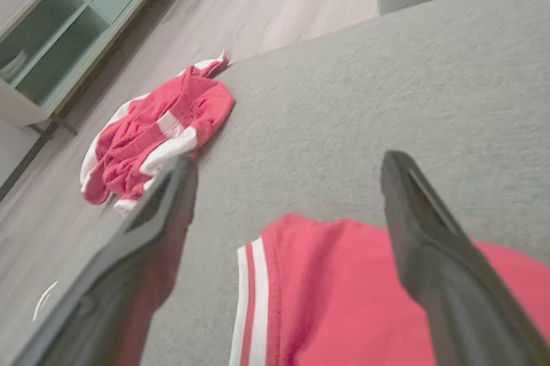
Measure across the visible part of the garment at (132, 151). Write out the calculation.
Physical size ≈ 19.3 cm
Endpoints: (83, 195), (213, 79)
Apparent size = √((213 − 83)² + (195 − 79)²) = 174 px
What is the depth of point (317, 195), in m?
0.286
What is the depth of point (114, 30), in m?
2.290
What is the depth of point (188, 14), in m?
2.241
